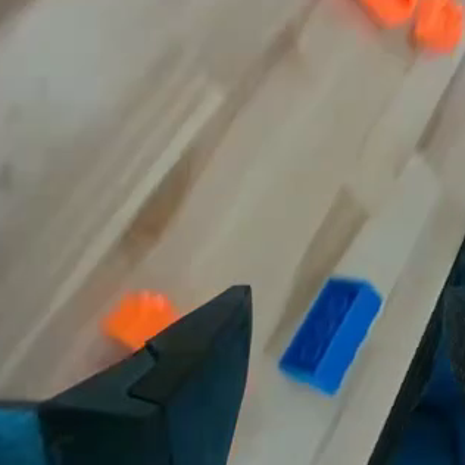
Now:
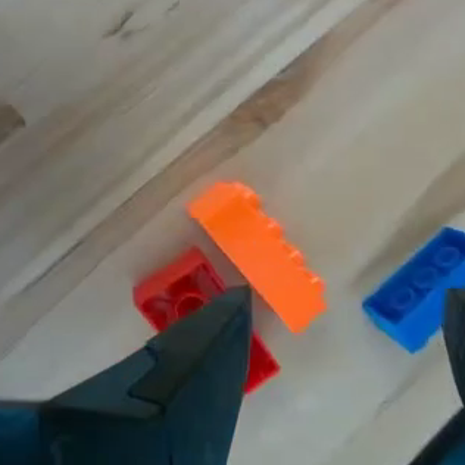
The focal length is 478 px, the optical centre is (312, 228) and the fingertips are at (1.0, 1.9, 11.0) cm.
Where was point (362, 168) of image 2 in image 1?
[249, 248]
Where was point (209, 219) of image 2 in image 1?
[125, 332]
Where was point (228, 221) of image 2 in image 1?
[144, 327]
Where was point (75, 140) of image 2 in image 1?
out of view
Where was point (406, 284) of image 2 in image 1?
[312, 337]
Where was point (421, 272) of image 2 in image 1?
[321, 324]
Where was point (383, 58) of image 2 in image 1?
[242, 154]
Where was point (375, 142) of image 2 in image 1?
[254, 223]
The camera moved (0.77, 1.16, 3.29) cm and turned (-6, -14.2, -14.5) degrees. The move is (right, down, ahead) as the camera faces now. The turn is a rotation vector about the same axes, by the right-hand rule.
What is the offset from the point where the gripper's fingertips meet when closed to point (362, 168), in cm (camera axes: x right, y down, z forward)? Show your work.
In image 1: (249, 248)
Lens distortion: small
Without the rotation = (249, 248) rotated by (6, 14.2, 14.5) degrees = (370, 197)
Disparity in y = 197 - 168 = 29 px
Pixels from centre = 197 - 228 = -31 px
Depth = (focal length * move down - pixels from centre * move ahead) / disparity = (478 * 1.16 - (-31) * 3.29) / 29 = (554.48 - (-101.99)) / 29 = 656.47 / 29 = 22.6 cm
Right of the camera = (x - centre x) * depth / focal length = (362 - 312) * 22.6 / 478 = 2.4 cm
Down from the camera = (y - centre y) * depth / focal length = (168 - 228) * 22.6 / 478 = -2.8 cm
Offset = (right, down, depth) - fingertips = (2.4, -2.8, 22.6) - (1.0, 1.9, 11.0) = (1.4, -4.7, 11.6) cm
Would closing now pinch that exact spot? no
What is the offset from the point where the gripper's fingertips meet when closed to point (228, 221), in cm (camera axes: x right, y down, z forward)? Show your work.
In image 1: (144, 327)
Lens distortion: small
Without the rotation = (144, 327) rotated by (6, 14.2, 14.5) degrees = (257, 244)
Disparity in x = 257 - 228 = 29 px
Pixels from centre = 257 - 312 = -55 px
Depth = (focal length * move right - pixels from centre * move ahead) / disparity = (478 * 0.77 - (-55) * 3.29) / 29 = (368.06 - (-180.95)) / 29 = 549.01 / 29 = 18.9 cm
Right of the camera = (x - centre x) * depth / focal length = (228 - 312) * 18.9 / 478 = -3.3 cm
Down from the camera = (y - centre y) * depth / focal length = (221 - 228) * 18.9 / 478 = -0.3 cm
Offset = (right, down, depth) - fingertips = (-3.3, -0.3, 18.9) - (1.0, 1.9, 11.0) = (-4.3, -2.2, 7.9) cm
Would closing now pinch that exact spot? no
